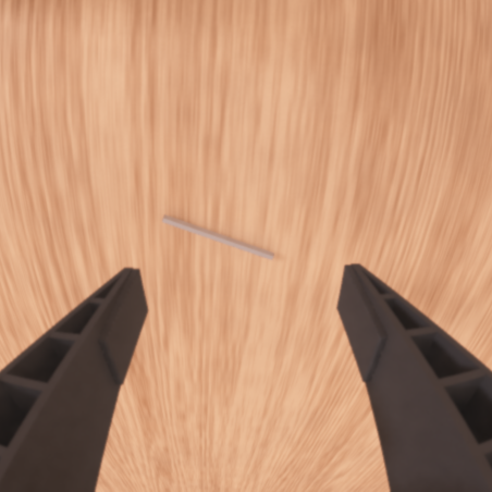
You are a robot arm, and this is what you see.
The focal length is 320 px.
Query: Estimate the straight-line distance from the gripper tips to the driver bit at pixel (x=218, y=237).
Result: About 67 mm.
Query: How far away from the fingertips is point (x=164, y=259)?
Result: 85 mm away.
